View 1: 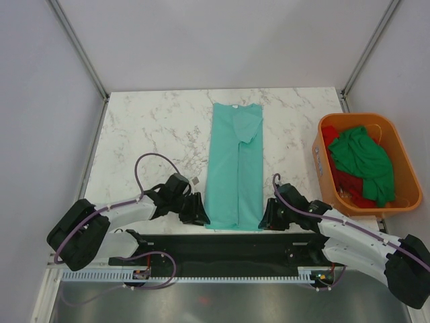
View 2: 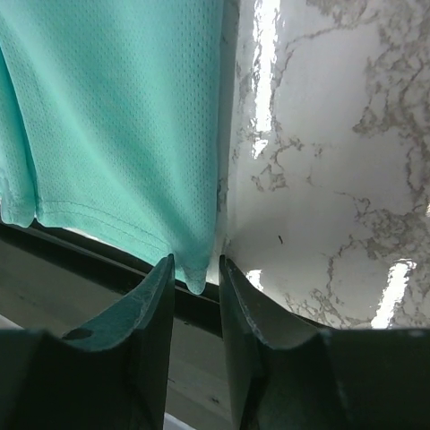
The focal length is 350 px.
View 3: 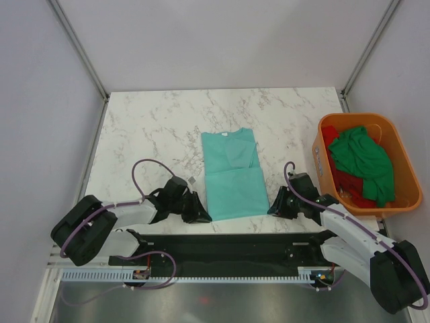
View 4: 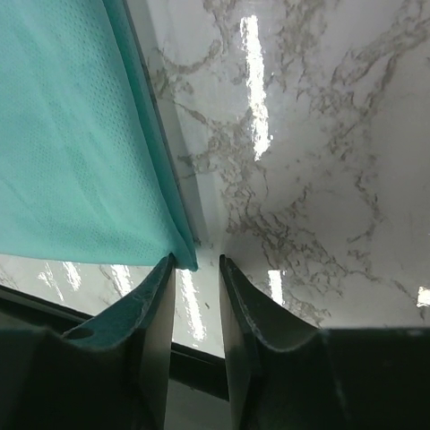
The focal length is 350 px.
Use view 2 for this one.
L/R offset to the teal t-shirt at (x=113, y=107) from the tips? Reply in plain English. Measured sideways from the fingers, the position of the teal t-shirt at (x=113, y=107) is 3.0 centimetres to the left.
